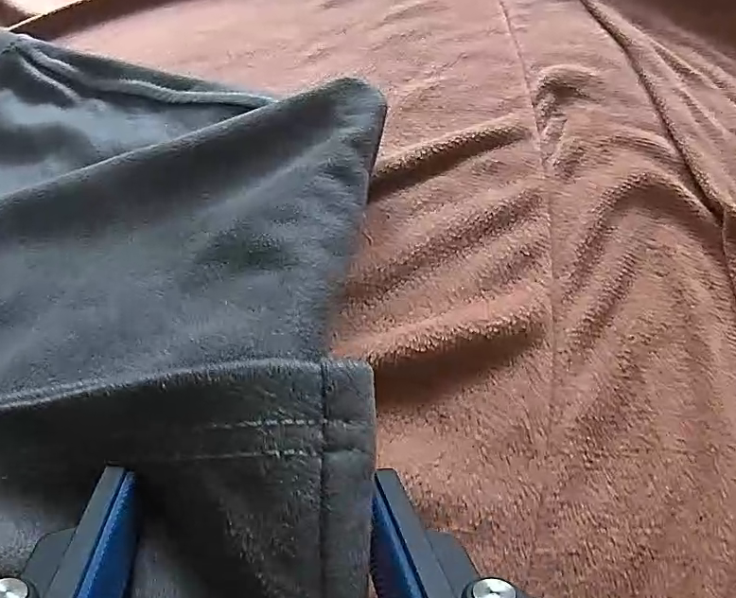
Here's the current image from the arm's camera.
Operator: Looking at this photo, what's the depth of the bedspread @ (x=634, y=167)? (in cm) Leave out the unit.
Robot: 20.5
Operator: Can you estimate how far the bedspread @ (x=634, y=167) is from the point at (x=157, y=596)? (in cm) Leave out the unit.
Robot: 20.4
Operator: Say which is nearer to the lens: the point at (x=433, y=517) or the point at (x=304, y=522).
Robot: point at (x=304, y=522)
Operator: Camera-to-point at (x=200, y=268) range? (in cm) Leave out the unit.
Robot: 14.5
